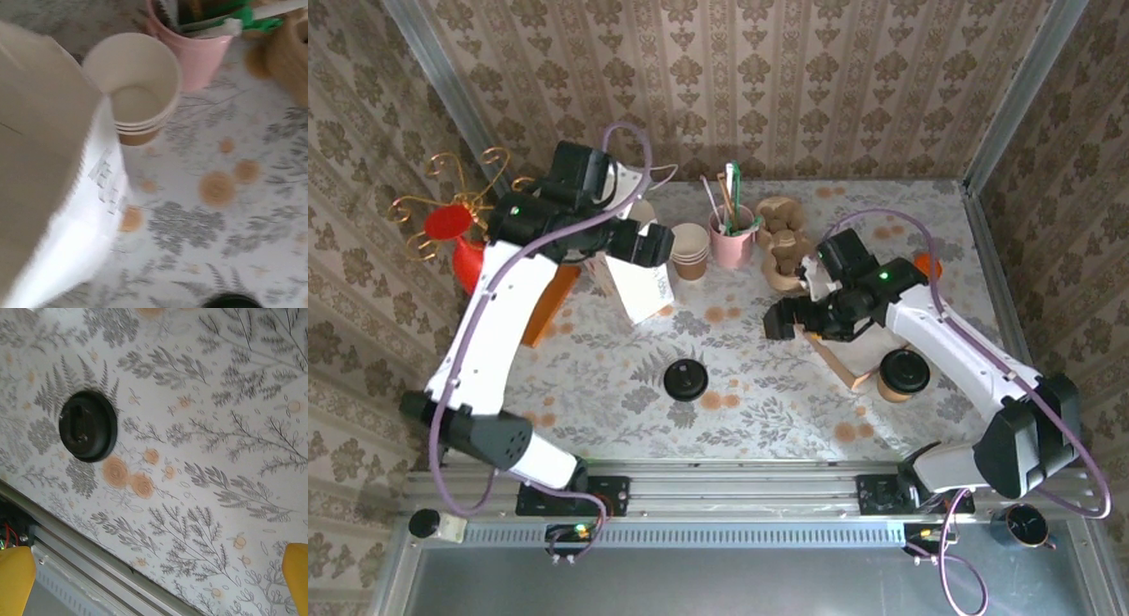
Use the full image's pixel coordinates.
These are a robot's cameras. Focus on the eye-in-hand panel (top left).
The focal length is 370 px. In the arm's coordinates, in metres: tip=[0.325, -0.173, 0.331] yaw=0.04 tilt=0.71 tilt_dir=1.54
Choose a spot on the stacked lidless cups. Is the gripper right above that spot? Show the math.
Stacked lidless cups: at (135, 84)
Where the gripper would land: (154, 272)
Error right in the picture ~ -0.021 m
Error up in the picture ~ 0.200 m
Picture right, in the arm's axes = (cos(yaw), sin(yaw)) = (cos(0.04), sin(0.04)) = (0.999, 0.040)
Picture up, in the arm's axes = (-sin(yaw), cos(yaw)) = (-0.040, 0.999)
Move = error right * picture right + error up * picture up = -0.021 * (0.999, 0.040) + 0.200 * (-0.040, 0.999) = (-0.029, 0.199) m
New position = tip + move = (0.325, -0.173) + (-0.029, 0.199) = (0.296, 0.026) m
Distance to move = sqrt((-0.029)**2 + 0.199**2) = 0.201 m
Lined up (within 0.02 m)? 0.201 >= 0.02, so no
